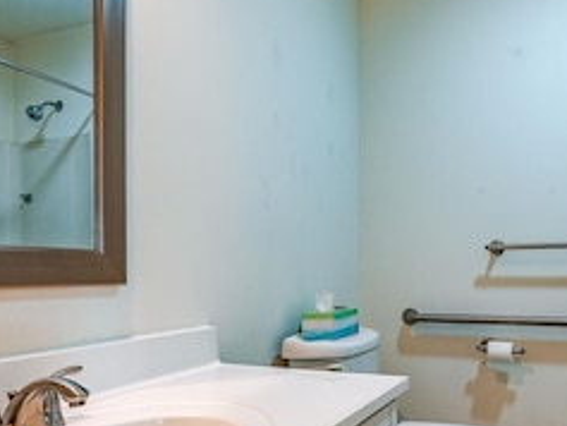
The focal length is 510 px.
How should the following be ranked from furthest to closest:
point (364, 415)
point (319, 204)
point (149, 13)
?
1. point (319, 204)
2. point (149, 13)
3. point (364, 415)

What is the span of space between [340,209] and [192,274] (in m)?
0.90

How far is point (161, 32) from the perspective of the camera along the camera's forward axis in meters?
1.32

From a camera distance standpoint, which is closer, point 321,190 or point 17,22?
point 17,22

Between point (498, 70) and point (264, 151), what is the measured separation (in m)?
1.05

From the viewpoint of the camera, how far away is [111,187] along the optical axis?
3.71 feet

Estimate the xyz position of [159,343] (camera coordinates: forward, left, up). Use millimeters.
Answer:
(1157, 251, -297)

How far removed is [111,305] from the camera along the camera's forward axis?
1118 millimetres

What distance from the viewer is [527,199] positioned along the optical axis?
6.18 ft

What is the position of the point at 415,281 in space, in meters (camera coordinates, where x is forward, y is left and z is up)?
(2.07, -0.58, -0.30)

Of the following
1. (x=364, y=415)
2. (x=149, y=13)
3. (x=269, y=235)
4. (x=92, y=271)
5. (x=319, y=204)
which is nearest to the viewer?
(x=364, y=415)

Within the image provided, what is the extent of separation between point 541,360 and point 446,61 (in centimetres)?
126

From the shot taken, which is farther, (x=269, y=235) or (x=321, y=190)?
(x=321, y=190)

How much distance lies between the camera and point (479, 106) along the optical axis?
203 centimetres

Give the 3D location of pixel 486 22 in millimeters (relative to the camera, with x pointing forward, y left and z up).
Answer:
(2056, -841, 738)

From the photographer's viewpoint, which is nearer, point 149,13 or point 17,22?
point 17,22

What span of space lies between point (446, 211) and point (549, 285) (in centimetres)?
50

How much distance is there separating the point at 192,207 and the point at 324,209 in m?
0.72

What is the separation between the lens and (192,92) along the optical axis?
1388 mm

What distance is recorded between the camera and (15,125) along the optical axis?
3.45 feet

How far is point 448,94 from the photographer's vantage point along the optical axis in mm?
2104

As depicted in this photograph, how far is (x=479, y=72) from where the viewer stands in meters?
2.05

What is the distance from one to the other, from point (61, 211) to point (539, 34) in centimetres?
179
